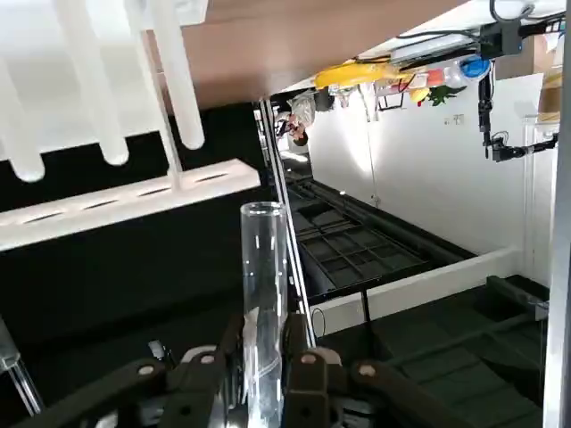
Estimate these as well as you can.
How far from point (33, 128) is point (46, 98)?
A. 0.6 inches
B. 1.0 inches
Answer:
A
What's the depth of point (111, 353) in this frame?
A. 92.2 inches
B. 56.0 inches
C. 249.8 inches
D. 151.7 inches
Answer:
B
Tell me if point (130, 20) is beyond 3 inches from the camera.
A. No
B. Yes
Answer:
B
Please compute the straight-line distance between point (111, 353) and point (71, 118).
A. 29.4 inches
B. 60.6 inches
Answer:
B
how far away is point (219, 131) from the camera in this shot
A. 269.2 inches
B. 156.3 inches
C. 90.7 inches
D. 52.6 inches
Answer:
D
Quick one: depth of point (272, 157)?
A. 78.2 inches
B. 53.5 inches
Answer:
B
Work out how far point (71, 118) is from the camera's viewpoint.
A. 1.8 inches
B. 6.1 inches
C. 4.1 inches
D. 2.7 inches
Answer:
B
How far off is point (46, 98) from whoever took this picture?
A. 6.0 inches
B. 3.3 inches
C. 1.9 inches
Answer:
A
